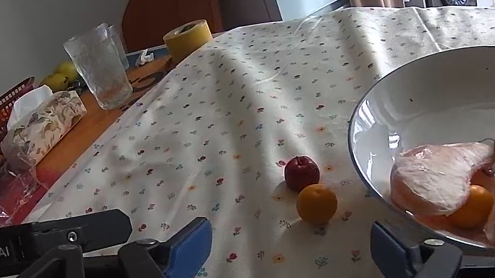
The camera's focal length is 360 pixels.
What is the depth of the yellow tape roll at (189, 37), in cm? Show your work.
Real size ≈ 7.7 cm
Opposite edges: (168, 50), (209, 29)
Size in pixels = √((209 - 168)² + (50 - 29)²) = 46 px
Depth = focal length · real size / size in pixels = 360 · 7.7 / 46 = 60.3 cm
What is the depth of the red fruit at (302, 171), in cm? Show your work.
Real size ≈ 2.4 cm
Opposite edges: (285, 180), (316, 165)
Size in pixels = √((316 - 285)² + (180 - 165)²) = 34 px
Depth = focal length · real size / size in pixels = 360 · 2.4 / 34 = 25.4 cm
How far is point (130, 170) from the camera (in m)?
0.34
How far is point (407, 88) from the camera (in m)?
0.27
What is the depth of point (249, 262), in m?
0.21
